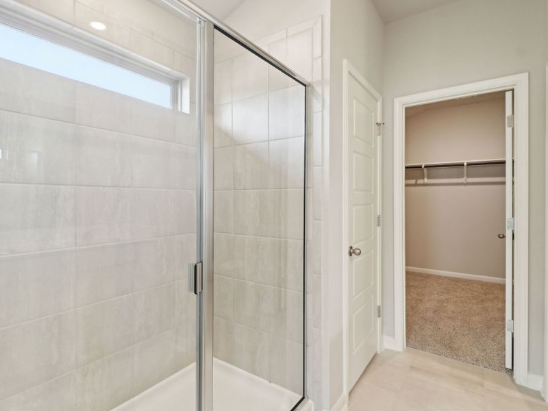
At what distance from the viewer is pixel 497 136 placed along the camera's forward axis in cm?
440

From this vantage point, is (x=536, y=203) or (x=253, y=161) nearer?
(x=253, y=161)

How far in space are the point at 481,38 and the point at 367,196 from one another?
140 cm

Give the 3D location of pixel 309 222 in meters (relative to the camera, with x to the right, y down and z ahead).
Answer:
(0.20, 0.10, 1.75)

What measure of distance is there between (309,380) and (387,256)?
4.25 feet

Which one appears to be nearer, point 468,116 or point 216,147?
point 216,147

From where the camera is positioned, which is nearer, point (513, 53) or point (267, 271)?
point (267, 271)

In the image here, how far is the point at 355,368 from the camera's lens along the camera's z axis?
6.87ft

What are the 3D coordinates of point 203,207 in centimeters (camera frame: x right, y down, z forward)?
(-28, 1, 118)

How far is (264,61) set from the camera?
1536mm

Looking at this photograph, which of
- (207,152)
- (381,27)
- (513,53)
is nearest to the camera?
(207,152)

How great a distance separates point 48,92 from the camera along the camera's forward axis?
48.0 inches

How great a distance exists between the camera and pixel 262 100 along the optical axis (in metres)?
1.60

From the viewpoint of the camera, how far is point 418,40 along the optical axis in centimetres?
249

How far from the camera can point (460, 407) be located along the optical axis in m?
1.92

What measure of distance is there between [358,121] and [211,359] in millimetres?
1711

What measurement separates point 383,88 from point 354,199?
3.90ft

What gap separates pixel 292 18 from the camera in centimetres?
180

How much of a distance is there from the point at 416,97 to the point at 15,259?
9.05 feet

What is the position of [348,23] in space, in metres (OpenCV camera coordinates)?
(0.46, -1.13, 1.92)

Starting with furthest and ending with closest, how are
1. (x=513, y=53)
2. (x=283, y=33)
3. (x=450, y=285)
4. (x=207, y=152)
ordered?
(x=450, y=285) > (x=513, y=53) > (x=283, y=33) > (x=207, y=152)

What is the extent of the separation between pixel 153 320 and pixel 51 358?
0.44 metres

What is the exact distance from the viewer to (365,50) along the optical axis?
7.21 ft
